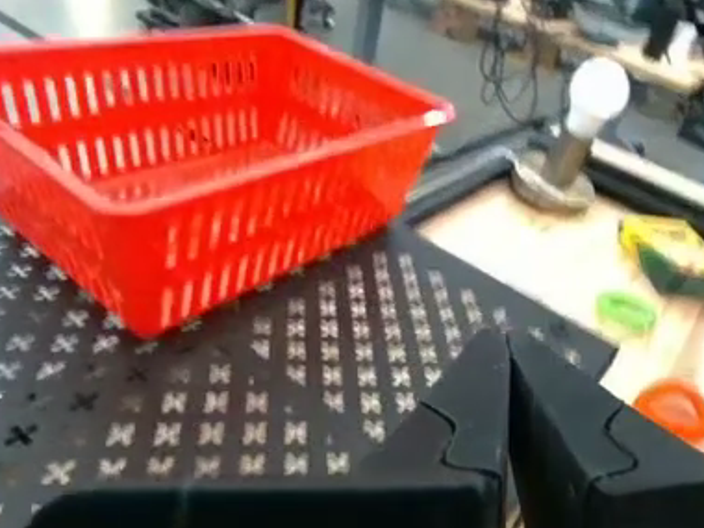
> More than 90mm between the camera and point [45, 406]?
yes
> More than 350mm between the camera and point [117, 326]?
no
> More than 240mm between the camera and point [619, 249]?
yes
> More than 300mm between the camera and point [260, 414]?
no
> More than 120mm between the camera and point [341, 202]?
yes
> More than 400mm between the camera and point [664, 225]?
yes
